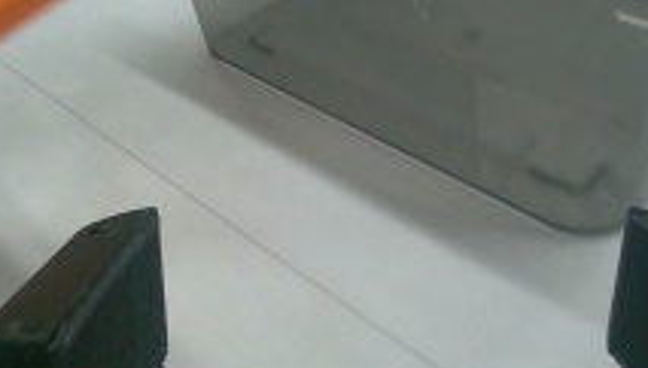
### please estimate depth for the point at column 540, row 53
about 0.181 m

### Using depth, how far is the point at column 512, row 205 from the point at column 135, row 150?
about 0.160 m

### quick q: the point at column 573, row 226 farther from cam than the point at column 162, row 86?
no

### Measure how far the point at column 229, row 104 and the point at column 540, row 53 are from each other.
about 0.158 m

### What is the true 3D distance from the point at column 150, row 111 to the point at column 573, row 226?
about 0.193 m

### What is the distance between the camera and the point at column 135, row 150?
about 0.289 m

